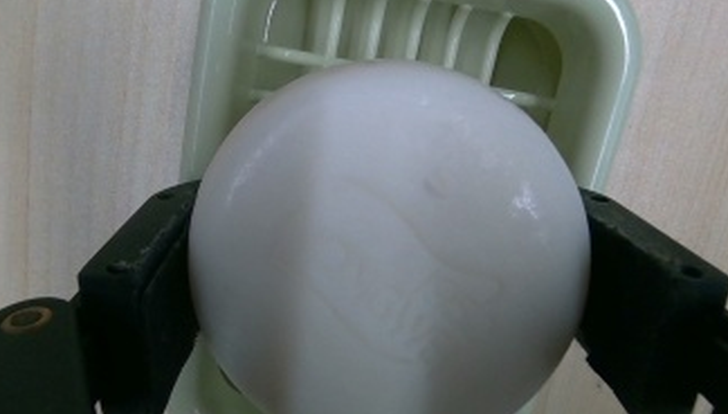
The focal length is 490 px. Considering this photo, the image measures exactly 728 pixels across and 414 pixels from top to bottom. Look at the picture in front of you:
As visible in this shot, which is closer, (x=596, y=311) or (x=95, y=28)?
(x=596, y=311)

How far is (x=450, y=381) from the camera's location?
0.075 metres

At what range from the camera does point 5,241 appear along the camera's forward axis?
0.432 ft

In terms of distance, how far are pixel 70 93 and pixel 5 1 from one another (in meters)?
0.027

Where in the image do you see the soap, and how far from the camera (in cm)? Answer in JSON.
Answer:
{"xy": [389, 255], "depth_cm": 7.0}

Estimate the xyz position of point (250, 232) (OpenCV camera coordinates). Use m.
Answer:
(-0.017, 0.004, 0.070)

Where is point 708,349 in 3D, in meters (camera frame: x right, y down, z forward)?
(0.047, 0.020, 0.071)

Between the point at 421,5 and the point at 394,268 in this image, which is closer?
the point at 394,268

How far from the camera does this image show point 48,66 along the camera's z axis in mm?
118

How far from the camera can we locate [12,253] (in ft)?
0.436

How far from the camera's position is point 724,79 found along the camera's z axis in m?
0.128

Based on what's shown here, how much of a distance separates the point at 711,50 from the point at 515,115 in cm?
8.8

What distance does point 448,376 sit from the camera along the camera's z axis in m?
0.075

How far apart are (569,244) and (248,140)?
0.049m

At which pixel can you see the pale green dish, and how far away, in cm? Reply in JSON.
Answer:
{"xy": [228, 59], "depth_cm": 9.1}

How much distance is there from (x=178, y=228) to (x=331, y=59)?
52mm

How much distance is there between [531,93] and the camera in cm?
11.2

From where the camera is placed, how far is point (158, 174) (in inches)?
5.04

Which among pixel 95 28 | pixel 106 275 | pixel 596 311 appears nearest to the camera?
pixel 106 275
